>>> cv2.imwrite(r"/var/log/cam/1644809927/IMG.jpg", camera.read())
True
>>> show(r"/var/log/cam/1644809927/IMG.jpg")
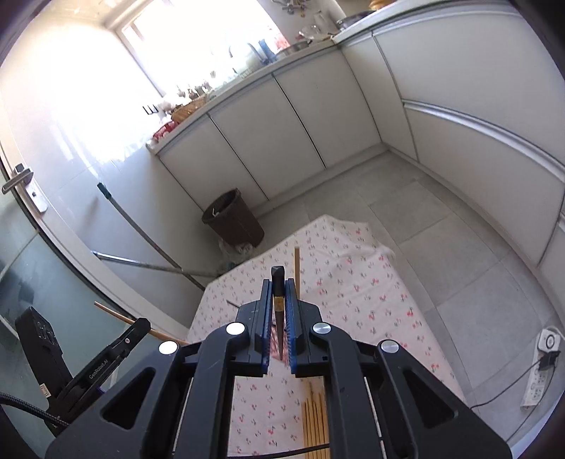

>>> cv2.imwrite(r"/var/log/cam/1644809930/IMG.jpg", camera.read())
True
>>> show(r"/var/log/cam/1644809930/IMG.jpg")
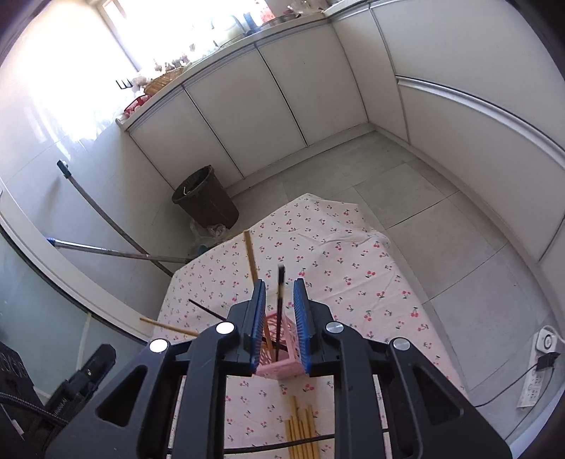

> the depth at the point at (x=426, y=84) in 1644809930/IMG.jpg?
About 448 millimeters.
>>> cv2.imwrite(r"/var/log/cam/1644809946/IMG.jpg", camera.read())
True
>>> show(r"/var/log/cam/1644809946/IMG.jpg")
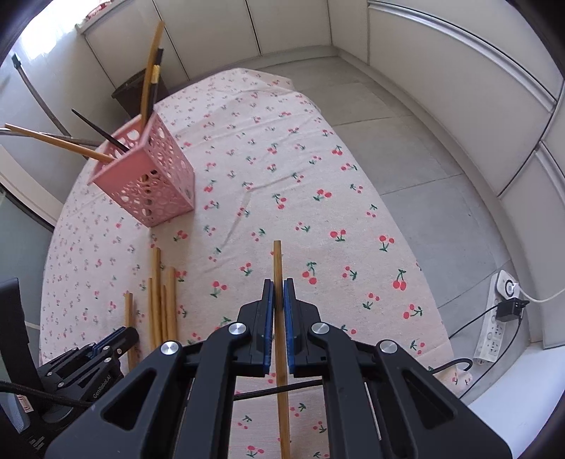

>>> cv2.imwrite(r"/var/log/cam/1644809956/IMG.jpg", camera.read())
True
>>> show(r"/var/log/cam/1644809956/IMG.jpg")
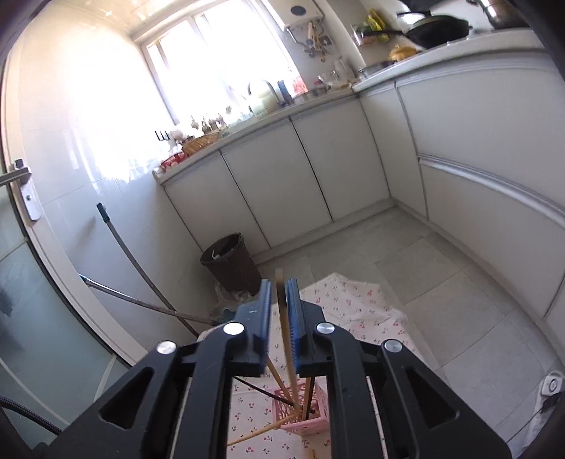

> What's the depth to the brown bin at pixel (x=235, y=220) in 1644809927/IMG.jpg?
Depth: 1099 millimeters.
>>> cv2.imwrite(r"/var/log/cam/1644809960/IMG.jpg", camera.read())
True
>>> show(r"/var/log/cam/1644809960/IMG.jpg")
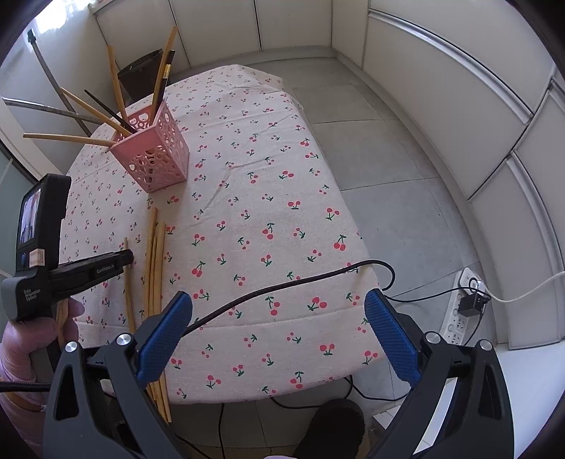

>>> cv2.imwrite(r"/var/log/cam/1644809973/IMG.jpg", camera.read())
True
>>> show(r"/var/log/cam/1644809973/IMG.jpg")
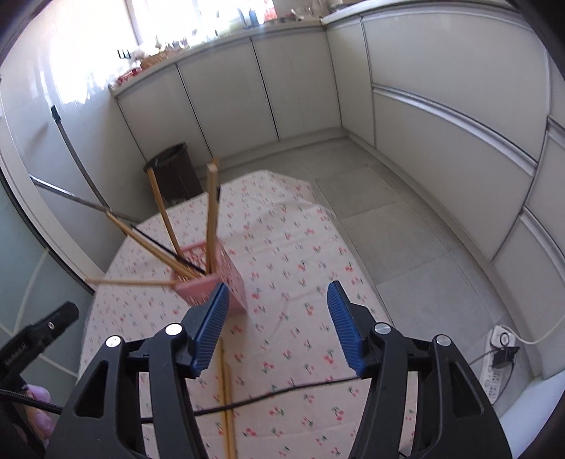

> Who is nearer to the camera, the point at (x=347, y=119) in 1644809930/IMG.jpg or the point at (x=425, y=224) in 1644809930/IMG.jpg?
That's the point at (x=425, y=224) in 1644809930/IMG.jpg.
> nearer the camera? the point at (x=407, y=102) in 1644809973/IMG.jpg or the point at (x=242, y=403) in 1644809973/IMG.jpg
Should be the point at (x=242, y=403) in 1644809973/IMG.jpg.
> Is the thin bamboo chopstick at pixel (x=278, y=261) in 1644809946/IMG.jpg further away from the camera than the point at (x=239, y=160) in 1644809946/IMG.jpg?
no
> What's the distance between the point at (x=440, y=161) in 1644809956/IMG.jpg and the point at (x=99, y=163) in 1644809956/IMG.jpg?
1357 millimeters
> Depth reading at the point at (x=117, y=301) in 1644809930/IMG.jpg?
About 464 millimeters from the camera.
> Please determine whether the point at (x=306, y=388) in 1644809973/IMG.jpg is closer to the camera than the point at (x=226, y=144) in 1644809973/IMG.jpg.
yes
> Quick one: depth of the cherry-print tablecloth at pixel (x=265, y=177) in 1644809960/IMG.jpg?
Looks like 265 millimeters.
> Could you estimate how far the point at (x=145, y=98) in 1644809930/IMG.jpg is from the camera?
Somewhere near 879 millimeters.
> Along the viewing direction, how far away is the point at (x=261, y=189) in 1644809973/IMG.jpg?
Its depth is about 527 millimeters.
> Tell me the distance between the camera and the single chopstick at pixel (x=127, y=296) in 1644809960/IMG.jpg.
Roughly 210 millimeters from the viewpoint.
